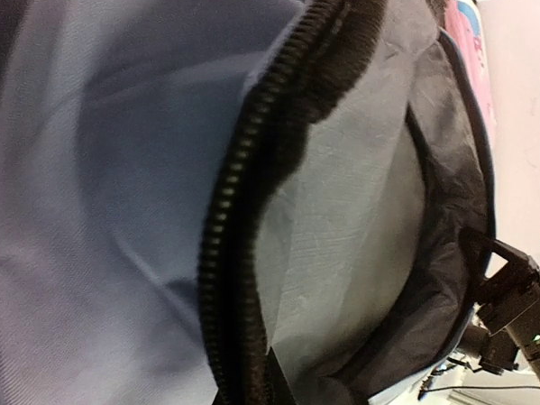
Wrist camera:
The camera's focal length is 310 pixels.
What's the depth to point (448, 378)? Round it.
56 centimeters
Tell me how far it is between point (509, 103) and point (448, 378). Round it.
66 centimeters
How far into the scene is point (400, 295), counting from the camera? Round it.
28 centimeters
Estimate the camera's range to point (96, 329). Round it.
11 centimeters
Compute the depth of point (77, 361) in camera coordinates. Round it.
11 centimeters
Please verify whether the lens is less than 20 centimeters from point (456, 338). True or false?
False
